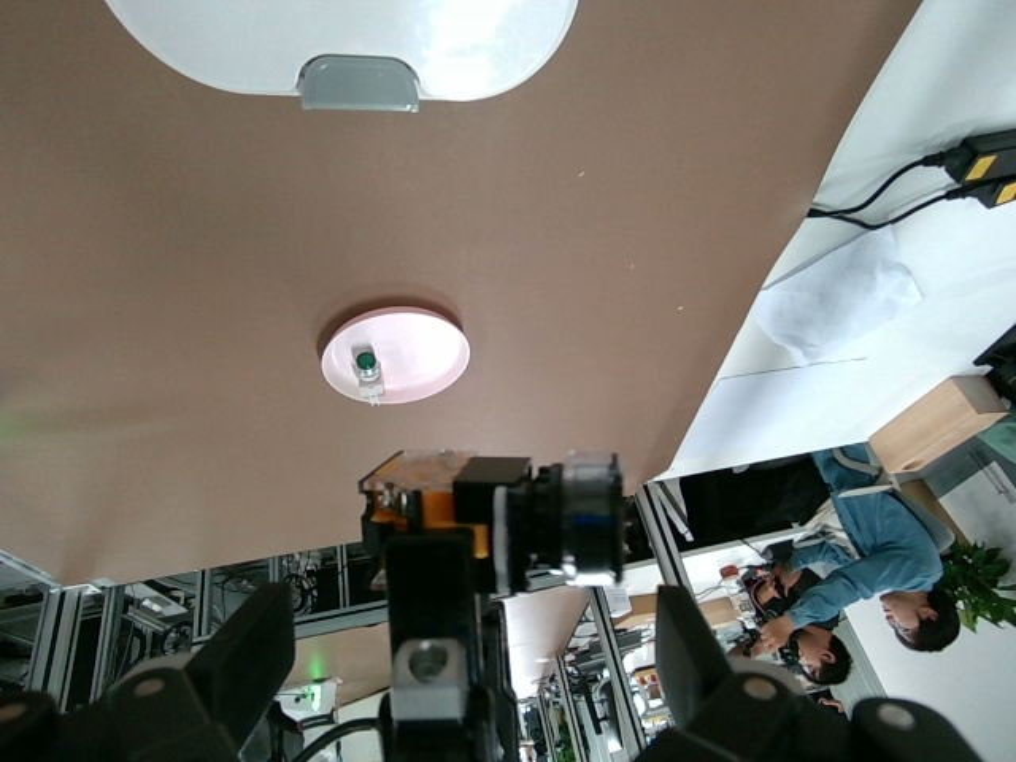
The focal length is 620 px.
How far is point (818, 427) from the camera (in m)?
1.279
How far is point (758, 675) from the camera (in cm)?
10.8
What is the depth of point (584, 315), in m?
0.794
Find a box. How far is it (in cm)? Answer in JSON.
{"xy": [961, 405], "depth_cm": 118.7}
